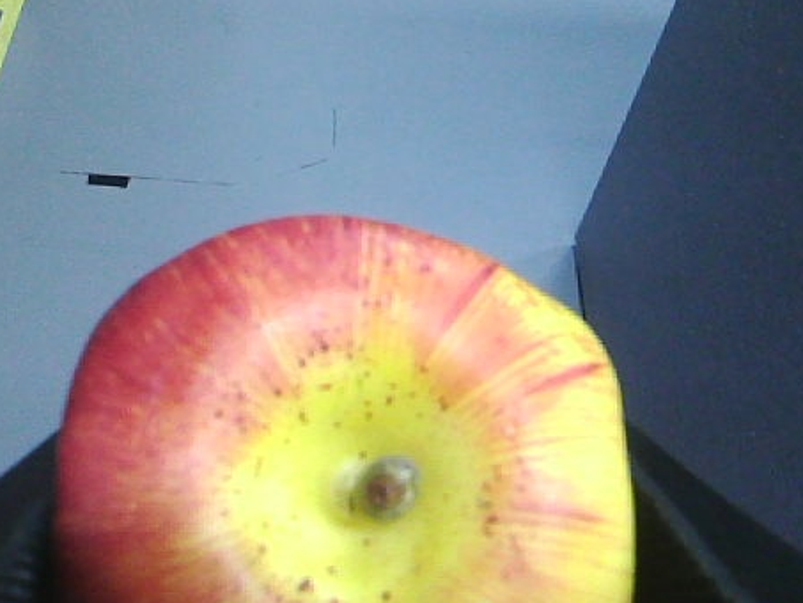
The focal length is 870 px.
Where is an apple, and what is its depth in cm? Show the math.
Pixel: (344, 488)
Endpoints: (59, 460), (626, 460)
Size in pixels = 626 - 59 = 567 px
Real size ≈ 6.6 cm
Distance = focal length × real size / size in pixels = 870 × 6.6 / 567 = 10.1 cm
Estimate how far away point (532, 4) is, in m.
1.630
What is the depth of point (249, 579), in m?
0.093
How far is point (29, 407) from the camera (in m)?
1.145
